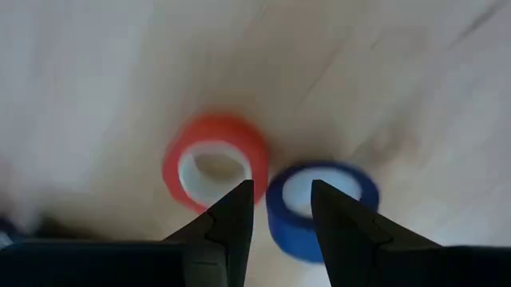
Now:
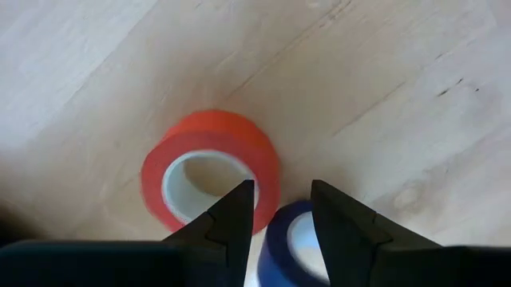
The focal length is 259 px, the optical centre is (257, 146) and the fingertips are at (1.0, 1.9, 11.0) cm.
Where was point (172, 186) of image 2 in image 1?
[186, 178]
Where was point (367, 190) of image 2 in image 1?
[347, 143]
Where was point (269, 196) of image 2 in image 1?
[262, 173]
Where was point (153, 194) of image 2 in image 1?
[172, 184]
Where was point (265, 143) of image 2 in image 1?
[253, 134]
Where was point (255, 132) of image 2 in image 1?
[244, 128]
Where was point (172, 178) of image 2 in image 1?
[185, 172]
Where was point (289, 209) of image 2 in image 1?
[281, 176]
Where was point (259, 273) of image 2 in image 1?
[270, 228]
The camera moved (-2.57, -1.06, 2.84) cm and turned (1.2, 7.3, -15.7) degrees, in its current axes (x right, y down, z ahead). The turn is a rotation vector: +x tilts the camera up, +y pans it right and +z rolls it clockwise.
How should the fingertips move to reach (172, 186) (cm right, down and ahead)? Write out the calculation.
In image 1: (186, 178)
Lens distortion: small
Corrected for the turn = (186, 178) rotated by (-1.2, -7.3, 15.7) degrees = (142, 159)
Parallax in x = 142 - 172 = -30 px
Pixels from centre = 142 - 257 = -115 px
Depth = (focal length * move right - pixels from centre * move ahead) / parallax = (259 * (-2.57) - (-115) * 2.84) / (-30) = (-665.63 - (-326.6)) / (-30) = -339.03 / (-30) = 11.3 cm
Right of the camera = (x - centre x) * depth / focal length = (172 - 257) * 11.3 / 259 = -3.7 cm
Down from the camera = (y - centre y) * depth / focal length = (186 - 146) * 11.3 / 259 = 1.7 cm
Offset = (right, down, depth) - fingertips = (-3.7, 1.7, 11.3) - (1.0, 1.9, 11.0) = (-4.7, -0.2, 0.3) cm
Between the fingers? maybe
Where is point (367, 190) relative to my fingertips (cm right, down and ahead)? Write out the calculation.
In image 1: (347, 143)
Lens distortion: small
Corrected for the turn = (347, 143) rotated by (-1.2, -7.3, 15.7) degrees = (309, 168)
Parallax in x = 309 - 367 = -58 px
Pixels from centre = 309 - 257 = 52 px
Depth = (focal length * move right - pixels from centre * move ahead) / parallax = (259 * (-2.57) - 52 * 2.84) / (-58) = (-665.63 - 147.68) / (-58) = -813.31 / (-58) = 14.0 cm
Right of the camera = (x - centre x) * depth / focal length = (367 - 257) * 14.0 / 259 = 5.9 cm
Down from the camera = (y - centre y) * depth / focal length = (190 - 146) * 14.0 / 259 = 2.4 cm
Offset = (right, down, depth) - fingertips = (5.9, 2.4, 14.0) - (1.0, 1.9, 11.0) = (4.9, 0.5, 3.0) cm
Between the fingers? no
